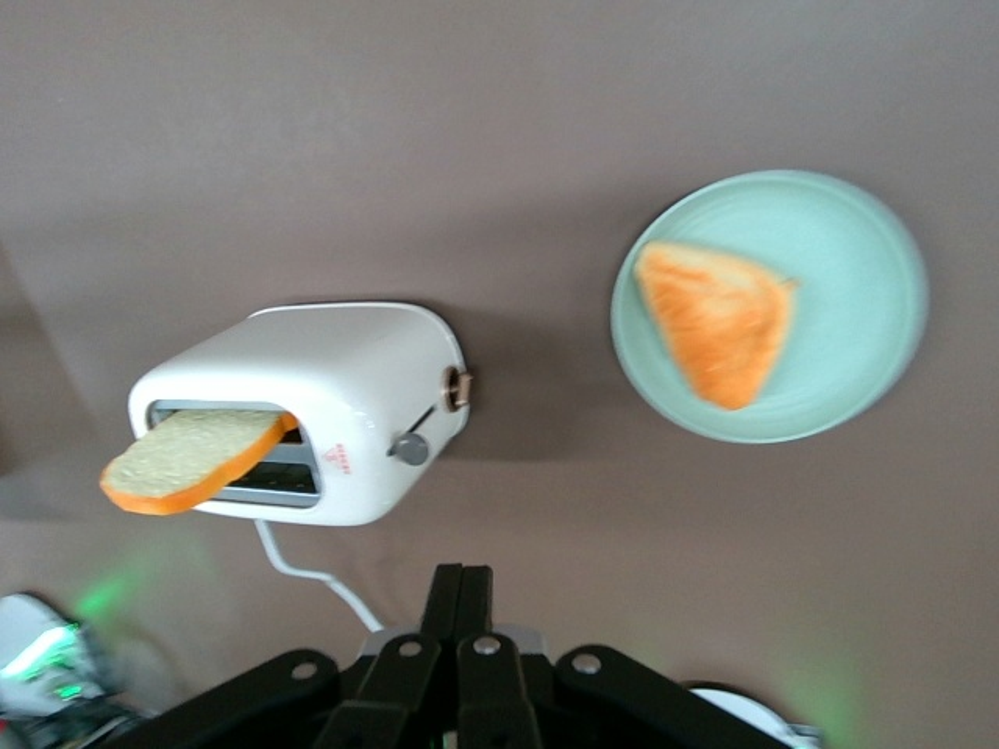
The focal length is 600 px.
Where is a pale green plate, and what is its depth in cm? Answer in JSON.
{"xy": [814, 227], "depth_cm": 40.3}
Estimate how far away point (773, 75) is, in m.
0.381
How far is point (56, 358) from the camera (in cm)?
71.4
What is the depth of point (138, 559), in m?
0.833
